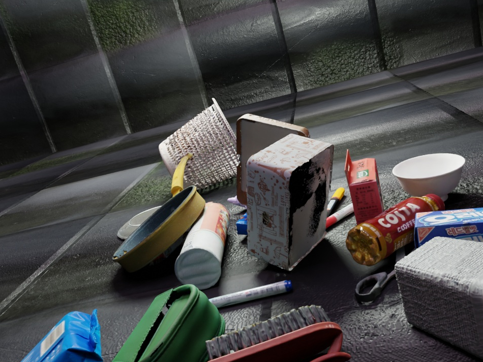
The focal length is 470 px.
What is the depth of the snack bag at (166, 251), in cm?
88.0
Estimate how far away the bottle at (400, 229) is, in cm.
67.5
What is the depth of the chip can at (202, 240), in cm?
80.7
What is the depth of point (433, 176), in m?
0.77
